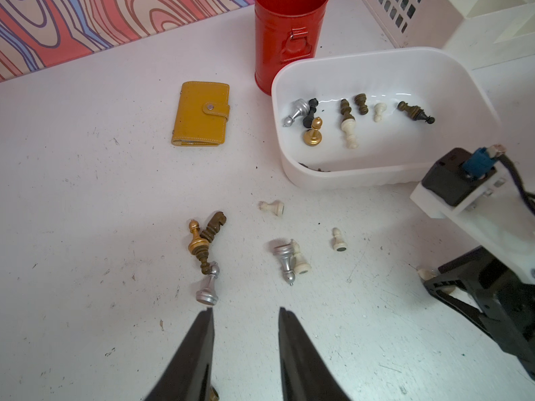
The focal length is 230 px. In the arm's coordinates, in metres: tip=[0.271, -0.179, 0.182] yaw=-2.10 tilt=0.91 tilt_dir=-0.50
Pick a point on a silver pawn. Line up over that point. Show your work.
Silver pawn: at (206, 289)
Spot straight below the gripper: (250, 314)
Gap right in the picture: about -0.047 m
Gap up in the picture: about 0.023 m
Picture right, in the arm's axes = (cos(yaw), sin(yaw)) = (cos(-2.10), sin(-2.10)) = (-0.505, -0.863)
Picture up, in the arm's axes = (-sin(yaw), cos(yaw)) = (0.863, -0.505)
Move = gap right * picture right + gap up * picture up = -0.047 * (-0.505, -0.863) + 0.023 * (0.863, -0.505) = (0.044, 0.029) m
New position = tip + move = (0.271, -0.179) + (0.044, 0.029) = (0.315, -0.150) m
Length of the move = sqrt(0.044^2 + 0.029^2) = 0.053 m
Lined up before moving (within 0.02 m)? 0.053 >= 0.02, so no
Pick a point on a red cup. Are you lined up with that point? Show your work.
Red cup: at (283, 32)
Spot straight below the gripper: (250, 314)
Gap right in the picture: about 0.047 m
Gap up in the picture: about 0.293 m
Picture right, in the arm's axes = (cos(yaw), sin(yaw)) = (cos(-2.10), sin(-2.10)) = (-0.505, -0.863)
Picture up, in the arm's axes = (-sin(yaw), cos(yaw)) = (0.863, -0.505)
Move = gap right * picture right + gap up * picture up = 0.047 * (-0.505, -0.863) + 0.293 * (0.863, -0.505) = (0.229, -0.189) m
New position = tip + move = (0.271, -0.179) + (0.229, -0.189) = (0.500, -0.368) m
Length of the move = sqrt(0.229^2 + (-0.189)^2) = 0.297 m
Lined up (within 0.02 m)? 0.297 >= 0.02, so no
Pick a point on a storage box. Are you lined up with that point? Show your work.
Storage box: at (356, 177)
Spot straight below the gripper: (250, 314)
Gap right in the picture: about 0.118 m
Gap up in the picture: about 0.126 m
Picture right, in the arm's axes = (cos(yaw), sin(yaw)) = (cos(-2.10), sin(-2.10)) = (-0.505, -0.863)
Picture up, in the arm's axes = (-sin(yaw), cos(yaw)) = (0.863, -0.505)
Move = gap right * picture right + gap up * picture up = 0.118 * (-0.505, -0.863) + 0.126 * (0.863, -0.505) = (0.049, -0.165) m
New position = tip + move = (0.271, -0.179) + (0.049, -0.165) = (0.320, -0.344) m
Length of the move = sqrt(0.049^2 + (-0.165)^2) = 0.172 m
Lined up (within 0.02 m)? 0.172 >= 0.02, so no
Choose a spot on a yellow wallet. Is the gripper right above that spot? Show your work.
Yellow wallet: at (202, 114)
Spot straight below the gripper: (250, 314)
Gap right in the picture: about -0.067 m
Gap up in the picture: about 0.254 m
Picture right, in the arm's axes = (cos(yaw), sin(yaw)) = (cos(-2.10), sin(-2.10)) = (-0.505, -0.863)
Picture up, in the arm's axes = (-sin(yaw), cos(yaw)) = (0.863, -0.505)
Move = gap right * picture right + gap up * picture up = -0.067 * (-0.505, -0.863) + 0.254 * (0.863, -0.505) = (0.253, -0.070) m
New position = tip + move = (0.271, -0.179) + (0.253, -0.070) = (0.524, -0.249) m
Length of the move = sqrt(0.253^2 + (-0.070)^2) = 0.263 m
Lined up (within 0.02 m)? 0.263 >= 0.02, so no
